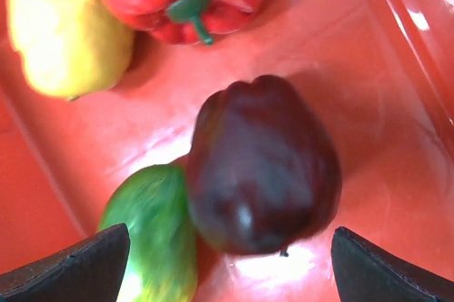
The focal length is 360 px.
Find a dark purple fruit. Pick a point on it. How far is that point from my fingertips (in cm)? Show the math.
Where the fingertips would meet: pixel (227, 235), depth: about 14.9 cm
Dark purple fruit: pixel (264, 172), depth: about 14.5 cm
Ahead = object depth - fingertip depth = 14.5 - 14.9 = -0.4 cm
Right of the fingertips: about 1.5 cm
Down from the fingertips: about -2.6 cm
Distance = sqrt(ahead^2 + right^2 + down^2) = sqrt((-0.4)^2 + 1.5^2 + (-2.6)^2) = 3.0 cm
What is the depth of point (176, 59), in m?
0.215
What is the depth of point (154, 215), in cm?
19.2
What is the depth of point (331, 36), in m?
0.185
